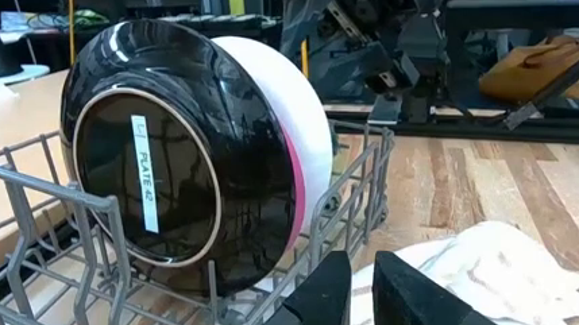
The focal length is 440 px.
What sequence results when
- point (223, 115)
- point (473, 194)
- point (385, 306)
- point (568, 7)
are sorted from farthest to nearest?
point (568, 7), point (473, 194), point (223, 115), point (385, 306)

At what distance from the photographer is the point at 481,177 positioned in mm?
609

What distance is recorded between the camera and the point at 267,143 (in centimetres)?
28.8

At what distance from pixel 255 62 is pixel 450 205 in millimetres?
327

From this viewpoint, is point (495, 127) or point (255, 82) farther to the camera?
point (495, 127)

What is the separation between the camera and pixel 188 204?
30.3 cm

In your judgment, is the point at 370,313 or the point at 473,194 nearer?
the point at 370,313

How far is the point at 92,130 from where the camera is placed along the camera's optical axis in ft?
1.058

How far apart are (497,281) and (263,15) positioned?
2.647 meters

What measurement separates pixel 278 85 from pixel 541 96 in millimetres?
597

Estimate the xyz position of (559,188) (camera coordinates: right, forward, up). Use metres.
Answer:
(0.363, 0.567, -0.034)

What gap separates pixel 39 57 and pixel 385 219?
2.977 meters

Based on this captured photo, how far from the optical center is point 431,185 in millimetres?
588

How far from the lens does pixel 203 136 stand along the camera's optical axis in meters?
0.282

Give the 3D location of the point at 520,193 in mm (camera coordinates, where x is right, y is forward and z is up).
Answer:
(304, 559, -41)

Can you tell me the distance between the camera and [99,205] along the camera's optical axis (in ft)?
0.538

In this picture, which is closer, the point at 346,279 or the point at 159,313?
the point at 346,279

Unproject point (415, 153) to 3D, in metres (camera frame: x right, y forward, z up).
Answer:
(0.205, 0.708, 0.015)

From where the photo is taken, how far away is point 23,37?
8.918 ft

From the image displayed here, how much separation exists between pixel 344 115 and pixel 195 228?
61.4 cm

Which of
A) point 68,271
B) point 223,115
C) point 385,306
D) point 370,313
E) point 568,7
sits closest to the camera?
point 385,306

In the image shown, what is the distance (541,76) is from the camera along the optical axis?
5.294ft

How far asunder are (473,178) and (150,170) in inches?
18.20
